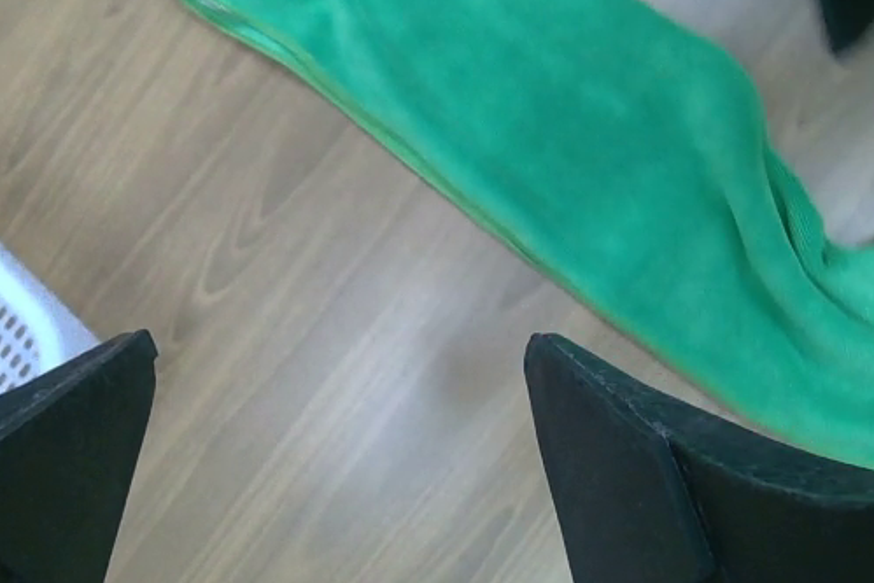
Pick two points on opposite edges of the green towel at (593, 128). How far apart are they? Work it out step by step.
Real size ~ 14.5 cm
Endpoints: (509, 244), (671, 22)
Size in pixels = sqrt((671 - 509)**2 + (244 - 22)**2) = 275 px
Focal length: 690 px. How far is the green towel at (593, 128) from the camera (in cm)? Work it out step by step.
Distance = focal length * real size / size in pixels = 690 * 14.5 / 275 = 36.4 cm
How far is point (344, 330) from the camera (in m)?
0.392
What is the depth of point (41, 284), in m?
0.433
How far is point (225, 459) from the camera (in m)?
0.402
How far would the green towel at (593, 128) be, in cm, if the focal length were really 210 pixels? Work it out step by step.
Distance = focal length * real size / size in pixels = 210 * 14.5 / 275 = 11.1 cm
